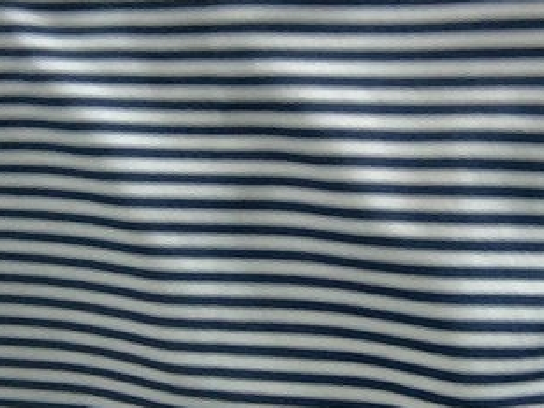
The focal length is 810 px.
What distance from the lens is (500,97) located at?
0.21 meters

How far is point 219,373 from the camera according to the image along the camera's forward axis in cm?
24.0

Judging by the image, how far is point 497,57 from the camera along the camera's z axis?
207 millimetres

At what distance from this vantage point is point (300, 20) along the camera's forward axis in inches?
8.66

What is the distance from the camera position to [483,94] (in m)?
0.21

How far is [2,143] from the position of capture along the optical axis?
9.72 inches

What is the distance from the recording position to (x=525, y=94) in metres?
0.21

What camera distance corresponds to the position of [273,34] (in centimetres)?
22.2

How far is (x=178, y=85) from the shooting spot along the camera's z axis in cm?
23.1
